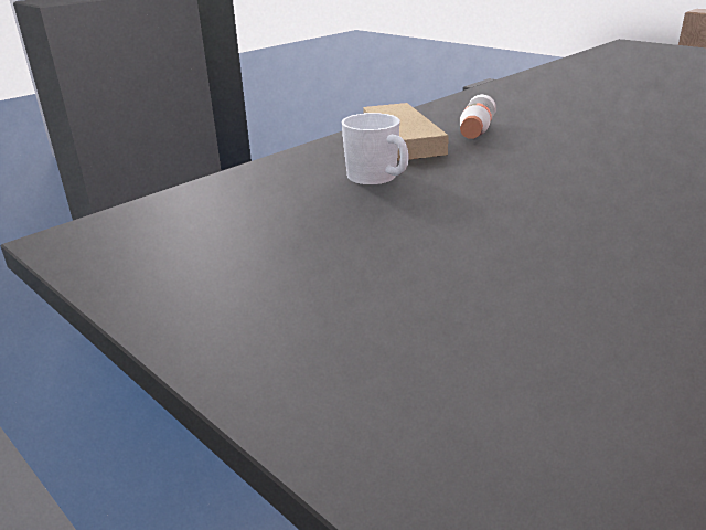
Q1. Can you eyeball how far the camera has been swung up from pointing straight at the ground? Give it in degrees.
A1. 61

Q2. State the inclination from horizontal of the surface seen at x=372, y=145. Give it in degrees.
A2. 87

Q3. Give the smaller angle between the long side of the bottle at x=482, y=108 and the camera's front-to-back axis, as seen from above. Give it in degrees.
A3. 20

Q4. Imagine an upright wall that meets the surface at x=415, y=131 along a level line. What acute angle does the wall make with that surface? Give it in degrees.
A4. 90

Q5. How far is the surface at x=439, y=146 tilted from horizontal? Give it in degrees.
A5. 90

